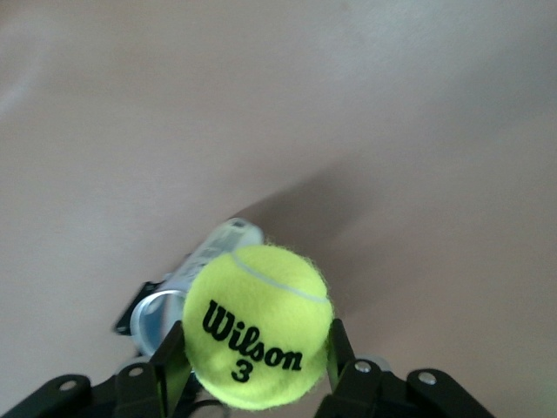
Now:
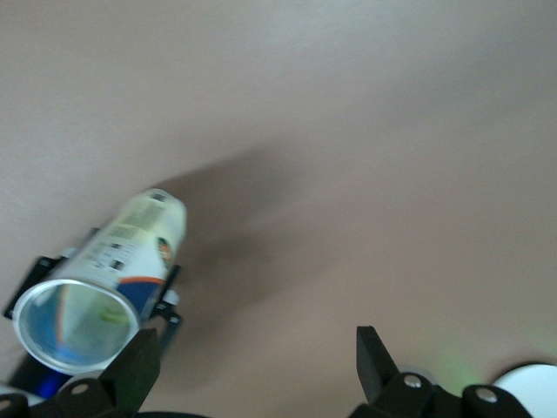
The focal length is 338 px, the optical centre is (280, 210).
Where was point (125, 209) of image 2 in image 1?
[212, 235]
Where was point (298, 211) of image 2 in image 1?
[369, 231]
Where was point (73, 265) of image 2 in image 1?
[171, 281]
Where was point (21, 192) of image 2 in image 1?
[132, 227]
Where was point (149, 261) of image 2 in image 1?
hidden
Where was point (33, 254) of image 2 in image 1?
[141, 280]
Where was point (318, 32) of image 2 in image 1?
[375, 62]
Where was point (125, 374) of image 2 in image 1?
on the gripper
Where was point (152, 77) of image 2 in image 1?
[230, 122]
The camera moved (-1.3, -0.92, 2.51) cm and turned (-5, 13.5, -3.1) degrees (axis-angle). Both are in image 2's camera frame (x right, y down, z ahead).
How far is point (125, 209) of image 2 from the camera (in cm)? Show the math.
In image 1: (212, 235)
Lens distortion: small
Corrected for the turn = (212, 235) rotated by (5, -13.5, 3.1) degrees = (123, 200)
Disparity in y = 200 - 209 = -9 px, too small to triangulate
Estimated depth ≈ 32.4 cm
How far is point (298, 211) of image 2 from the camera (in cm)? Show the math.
In image 1: (369, 231)
Lens distortion: small
Corrected for the turn = (369, 231) rotated by (5, -13.5, 3.1) degrees = (287, 204)
Disparity in x = 287 - 298 = -11 px
Pixels from centre = 287 - 280 = 7 px
Depth = (focal length · move right - pixels from centre · move ahead) / disparity = (338 · (-1.3) - 7 · 2.51) / (-11) = (-439.4 - 17.57) / (-11) = -456.97 / (-11) = 41.5 cm
